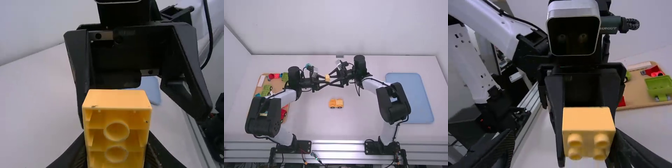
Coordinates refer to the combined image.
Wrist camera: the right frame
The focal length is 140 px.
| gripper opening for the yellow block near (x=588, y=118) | 3 centimeters |
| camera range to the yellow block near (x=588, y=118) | 9 centimeters |
